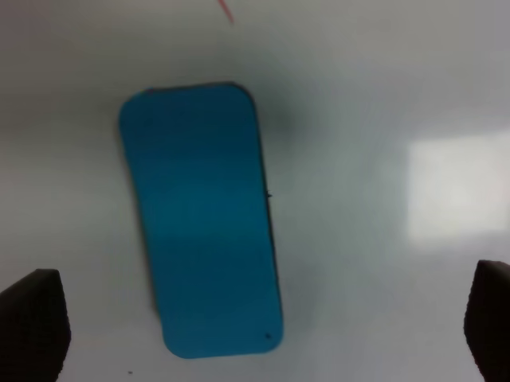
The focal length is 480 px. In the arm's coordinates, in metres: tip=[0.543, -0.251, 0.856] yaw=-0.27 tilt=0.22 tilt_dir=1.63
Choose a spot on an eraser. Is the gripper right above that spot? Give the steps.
Eraser: at (203, 219)
Where the gripper would land: (270, 230)
Error right in the picture: about -0.027 m
Error up in the picture: about 0.005 m
Picture right, in the arm's axes = (cos(yaw), sin(yaw)) = (cos(-0.27), sin(-0.27)) = (0.964, -0.267)
Picture up, in the arm's axes = (-sin(yaw), cos(yaw)) = (0.267, 0.964)
Move = error right * picture right + error up * picture up = -0.027 * (0.964, -0.267) + 0.005 * (0.267, 0.964) = (-0.025, 0.012) m
New position = tip + move = (0.543, -0.251) + (-0.025, 0.012) = (0.518, -0.239) m
Distance to move = sqrt((-0.025)^2 + 0.012^2) = 0.028 m
Lined up (within 0.02 m)? 0.028 >= 0.02, so no
